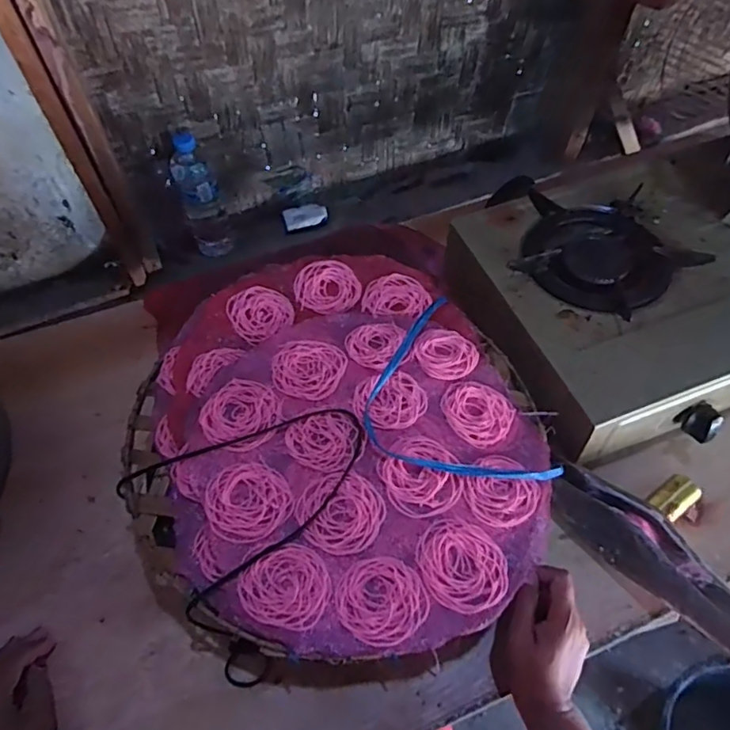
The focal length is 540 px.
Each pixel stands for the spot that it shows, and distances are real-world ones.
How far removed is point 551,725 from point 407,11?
96.4 cm

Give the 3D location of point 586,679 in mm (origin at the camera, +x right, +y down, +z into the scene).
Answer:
(545, 776, 1337)

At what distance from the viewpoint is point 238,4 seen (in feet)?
2.495

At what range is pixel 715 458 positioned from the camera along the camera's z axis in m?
0.655

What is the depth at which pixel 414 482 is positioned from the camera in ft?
1.745

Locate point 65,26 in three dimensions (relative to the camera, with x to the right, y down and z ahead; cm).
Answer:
(-38.3, -43.2, 69.2)

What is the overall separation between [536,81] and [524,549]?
3.099 feet

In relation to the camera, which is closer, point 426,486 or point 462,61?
point 426,486

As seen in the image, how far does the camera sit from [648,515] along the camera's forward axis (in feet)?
1.824

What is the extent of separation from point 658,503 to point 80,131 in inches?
33.27

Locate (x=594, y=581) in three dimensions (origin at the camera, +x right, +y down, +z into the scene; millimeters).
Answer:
(237, 224, 560)

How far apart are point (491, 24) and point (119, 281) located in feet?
2.544

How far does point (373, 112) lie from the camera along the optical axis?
0.975m

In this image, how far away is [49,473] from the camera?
65.8 centimetres

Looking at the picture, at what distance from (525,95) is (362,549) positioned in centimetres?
98.1

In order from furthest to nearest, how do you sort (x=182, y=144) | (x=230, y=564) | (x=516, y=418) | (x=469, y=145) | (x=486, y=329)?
(x=469, y=145), (x=182, y=144), (x=486, y=329), (x=516, y=418), (x=230, y=564)

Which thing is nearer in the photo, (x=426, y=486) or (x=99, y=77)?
(x=426, y=486)

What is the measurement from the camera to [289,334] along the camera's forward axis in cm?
62.5

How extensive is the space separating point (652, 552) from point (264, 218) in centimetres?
82.3

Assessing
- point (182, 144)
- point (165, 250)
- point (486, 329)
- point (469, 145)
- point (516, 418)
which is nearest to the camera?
point (516, 418)

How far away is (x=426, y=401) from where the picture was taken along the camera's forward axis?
0.577m

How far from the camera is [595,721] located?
129.2cm

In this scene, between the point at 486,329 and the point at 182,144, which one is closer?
the point at 486,329
